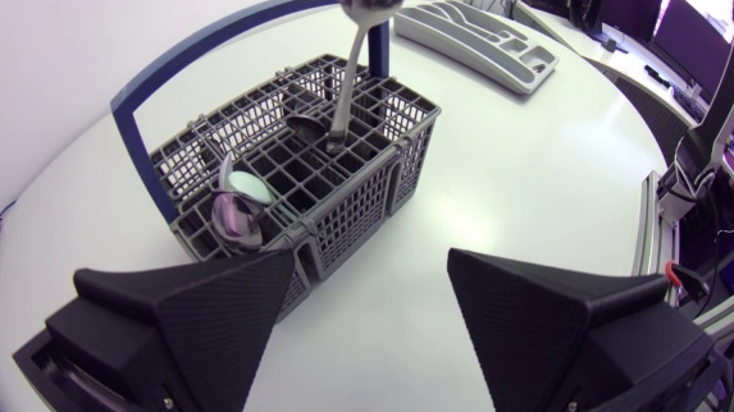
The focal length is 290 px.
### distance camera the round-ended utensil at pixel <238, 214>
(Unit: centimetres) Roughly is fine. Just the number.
14

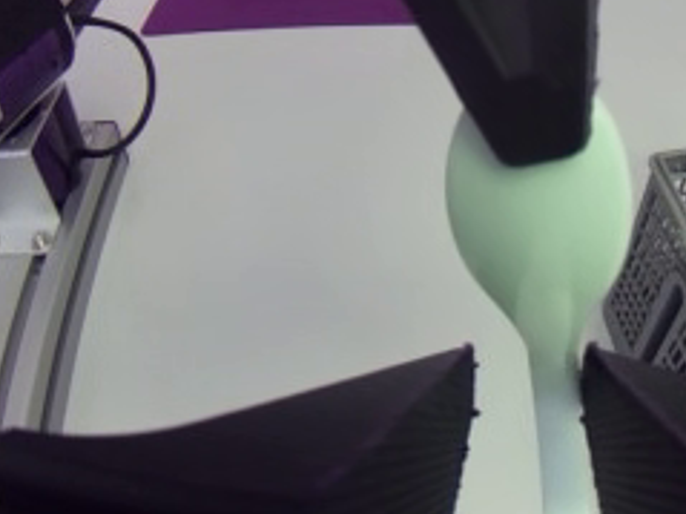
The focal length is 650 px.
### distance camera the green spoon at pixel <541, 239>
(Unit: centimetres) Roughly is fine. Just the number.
8

